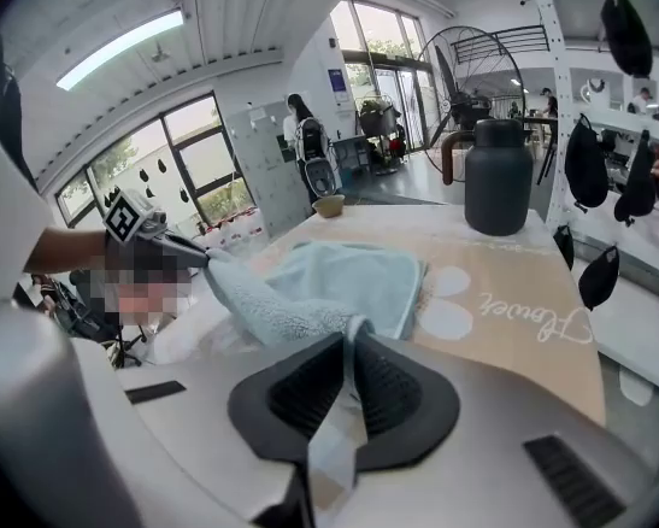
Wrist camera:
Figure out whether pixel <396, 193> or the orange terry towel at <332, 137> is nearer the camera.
orange terry towel not found
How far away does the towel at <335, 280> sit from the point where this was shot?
around 31.1 centimetres
